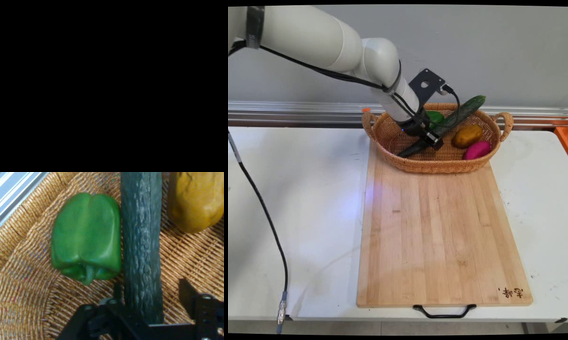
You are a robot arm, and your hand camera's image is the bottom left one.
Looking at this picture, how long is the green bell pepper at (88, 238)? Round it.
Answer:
Roughly 9 cm.
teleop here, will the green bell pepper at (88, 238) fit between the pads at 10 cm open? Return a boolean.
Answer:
True
